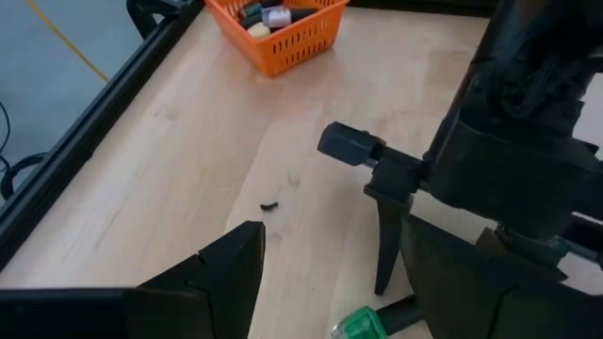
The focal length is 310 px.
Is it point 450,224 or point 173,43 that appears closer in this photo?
point 450,224

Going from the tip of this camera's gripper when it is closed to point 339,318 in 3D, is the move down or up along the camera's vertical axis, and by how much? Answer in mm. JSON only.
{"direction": "down", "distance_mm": 76}

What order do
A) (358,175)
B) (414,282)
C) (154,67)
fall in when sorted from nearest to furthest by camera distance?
1. (414,282)
2. (358,175)
3. (154,67)

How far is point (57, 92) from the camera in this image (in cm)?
161.9

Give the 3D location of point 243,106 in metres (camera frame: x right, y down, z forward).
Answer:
(-0.061, -0.066, 0.307)

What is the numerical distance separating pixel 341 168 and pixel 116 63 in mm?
1921

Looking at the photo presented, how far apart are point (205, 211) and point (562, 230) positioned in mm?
223

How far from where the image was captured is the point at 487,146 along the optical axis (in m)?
0.118

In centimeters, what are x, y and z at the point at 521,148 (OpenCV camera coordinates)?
(8.2, -0.9, 11.3)

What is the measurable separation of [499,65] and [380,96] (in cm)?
14.9

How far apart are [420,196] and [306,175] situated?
0.305 feet

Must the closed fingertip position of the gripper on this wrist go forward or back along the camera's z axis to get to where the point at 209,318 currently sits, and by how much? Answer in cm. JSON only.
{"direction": "back", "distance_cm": 5.0}

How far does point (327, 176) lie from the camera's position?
0.841 feet

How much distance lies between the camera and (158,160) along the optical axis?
0.916ft

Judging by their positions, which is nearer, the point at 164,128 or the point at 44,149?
the point at 164,128

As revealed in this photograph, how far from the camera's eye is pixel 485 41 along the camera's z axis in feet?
0.536

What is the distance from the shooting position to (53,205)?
26.2cm

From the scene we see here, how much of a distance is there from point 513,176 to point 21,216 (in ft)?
1.105

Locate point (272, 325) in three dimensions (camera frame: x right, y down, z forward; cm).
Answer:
(-2.1, 10.0, 19.9)

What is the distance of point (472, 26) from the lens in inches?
13.59

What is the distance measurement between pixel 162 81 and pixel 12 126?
175.4 centimetres

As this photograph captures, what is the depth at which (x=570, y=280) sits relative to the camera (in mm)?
199

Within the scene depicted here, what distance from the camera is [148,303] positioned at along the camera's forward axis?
0.040m

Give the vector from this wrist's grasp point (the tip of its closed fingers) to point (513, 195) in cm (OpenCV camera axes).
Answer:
(7.3, -1.0, 1.0)

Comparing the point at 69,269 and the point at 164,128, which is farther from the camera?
the point at 164,128

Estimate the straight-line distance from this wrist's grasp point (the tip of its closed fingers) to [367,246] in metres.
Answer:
0.123

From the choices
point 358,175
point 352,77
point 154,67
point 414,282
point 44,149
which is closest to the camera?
point 414,282
